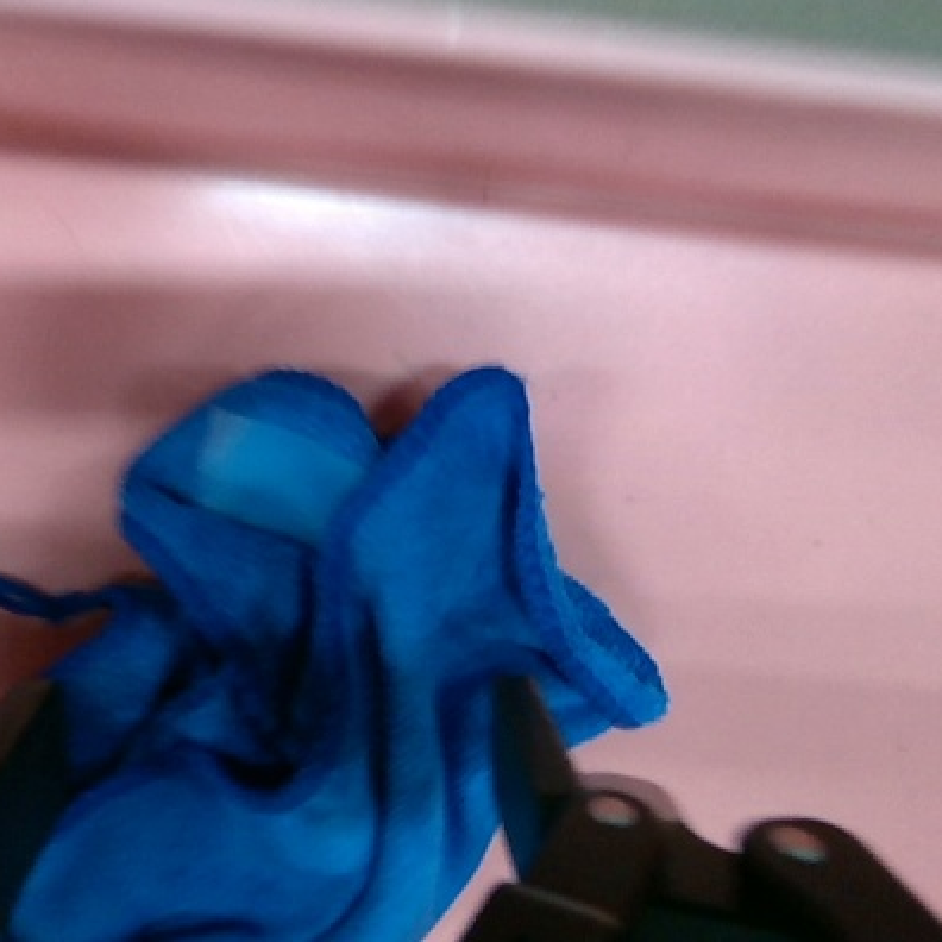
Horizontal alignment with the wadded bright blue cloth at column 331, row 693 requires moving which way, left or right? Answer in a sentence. In the photo, the wadded bright blue cloth at column 331, row 693 is found to the right of the gripper.
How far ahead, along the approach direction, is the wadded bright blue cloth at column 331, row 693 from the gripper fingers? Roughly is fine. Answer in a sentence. The fingertips would draw level with the wadded bright blue cloth at column 331, row 693 after a forward move of 2 centimetres.
